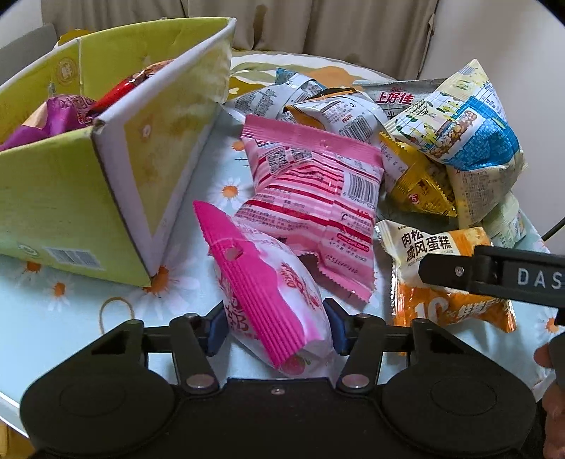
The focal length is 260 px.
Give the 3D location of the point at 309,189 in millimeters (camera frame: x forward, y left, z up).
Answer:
(151, -18, 33)

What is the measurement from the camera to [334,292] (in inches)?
6.92

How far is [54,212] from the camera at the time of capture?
9.6 cm

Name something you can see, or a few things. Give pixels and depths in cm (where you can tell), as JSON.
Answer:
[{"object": "yellow pack", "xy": [416, 184], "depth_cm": 18.5}, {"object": "pink-and-white snack pack", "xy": [268, 293], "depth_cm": 10.6}, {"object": "yellow-green cardboard box", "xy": [70, 184], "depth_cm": 8.4}, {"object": "rubber band", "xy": [116, 311]}, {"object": "larger pink striped pack", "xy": [314, 201], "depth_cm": 14.9}, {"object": "red pack", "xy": [123, 88], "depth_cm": 19.1}]

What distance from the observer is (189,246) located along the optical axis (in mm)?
194

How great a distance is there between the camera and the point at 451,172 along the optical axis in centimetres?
15.5

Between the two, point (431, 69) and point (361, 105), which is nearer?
point (361, 105)

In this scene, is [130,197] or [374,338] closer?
[374,338]

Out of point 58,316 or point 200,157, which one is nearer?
point 58,316

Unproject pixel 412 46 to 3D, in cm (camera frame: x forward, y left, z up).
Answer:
(96.6, -72.0, 107.1)

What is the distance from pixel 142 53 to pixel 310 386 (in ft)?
1.342

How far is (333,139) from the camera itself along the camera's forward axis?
18.0 cm

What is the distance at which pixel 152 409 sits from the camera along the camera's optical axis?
0.046m

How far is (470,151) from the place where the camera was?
131mm

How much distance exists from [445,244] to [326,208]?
0.088 meters

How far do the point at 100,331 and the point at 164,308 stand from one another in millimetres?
53

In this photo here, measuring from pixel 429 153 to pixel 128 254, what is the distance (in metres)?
0.199

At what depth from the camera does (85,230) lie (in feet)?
0.360
